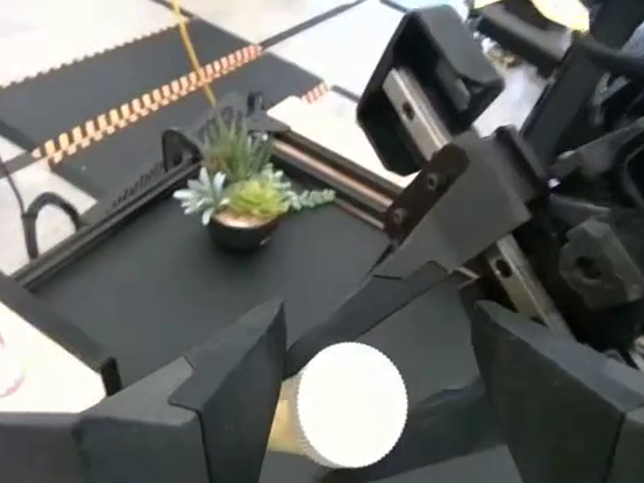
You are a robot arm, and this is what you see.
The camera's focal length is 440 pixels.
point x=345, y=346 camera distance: 10.1 cm
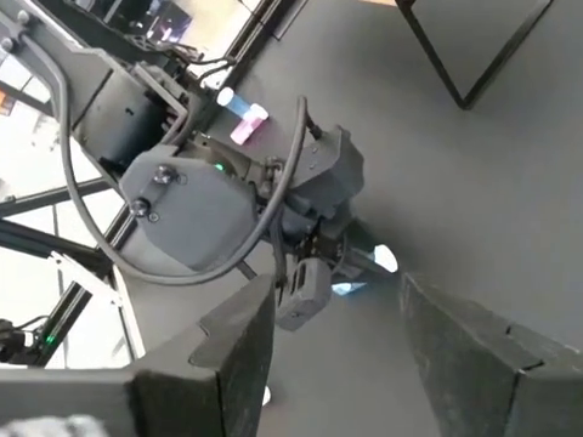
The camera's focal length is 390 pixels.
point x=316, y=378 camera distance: 37.7 cm
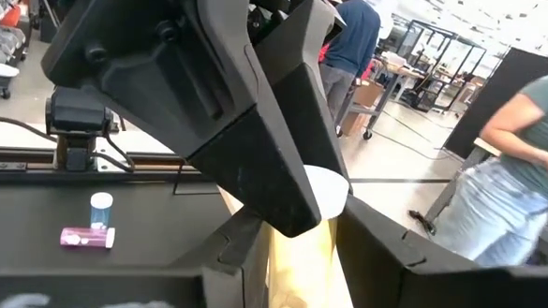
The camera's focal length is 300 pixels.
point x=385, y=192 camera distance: 286.2 cm
